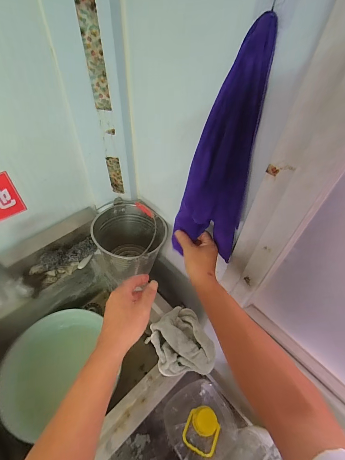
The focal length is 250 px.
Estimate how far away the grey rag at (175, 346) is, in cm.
68.5
